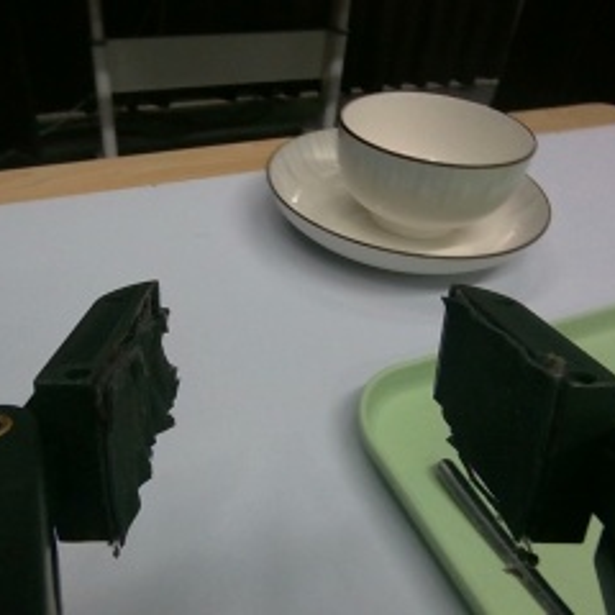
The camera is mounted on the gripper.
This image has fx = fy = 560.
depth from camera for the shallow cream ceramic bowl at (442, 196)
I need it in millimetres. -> 302
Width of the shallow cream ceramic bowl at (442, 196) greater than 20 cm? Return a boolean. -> false
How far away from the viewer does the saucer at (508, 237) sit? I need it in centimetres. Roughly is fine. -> 34
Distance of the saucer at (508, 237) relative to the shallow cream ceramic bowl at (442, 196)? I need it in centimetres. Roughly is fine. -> 7
